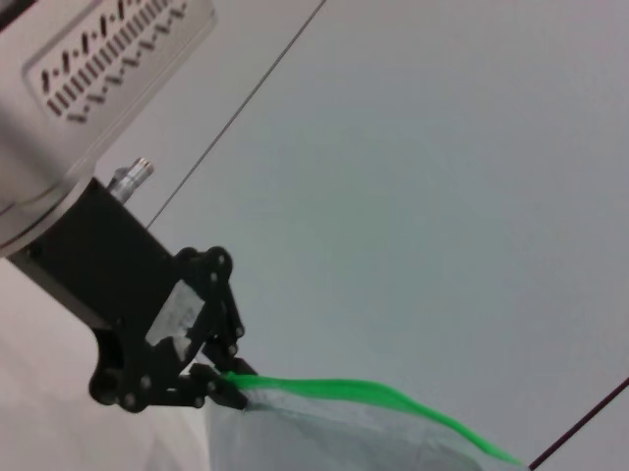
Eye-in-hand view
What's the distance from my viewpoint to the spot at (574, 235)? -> 43.1 centimetres
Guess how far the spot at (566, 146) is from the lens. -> 43.8 centimetres
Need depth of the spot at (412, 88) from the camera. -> 49.4 centimetres
